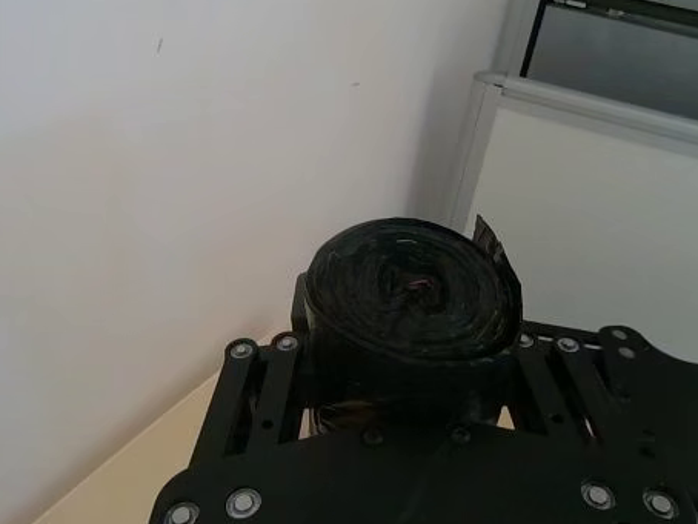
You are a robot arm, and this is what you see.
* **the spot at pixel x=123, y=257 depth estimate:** 309 millimetres
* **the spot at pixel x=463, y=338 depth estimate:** 138 millimetres
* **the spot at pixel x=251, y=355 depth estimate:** 152 millimetres
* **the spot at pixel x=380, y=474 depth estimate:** 119 millimetres
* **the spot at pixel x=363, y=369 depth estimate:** 138 millimetres
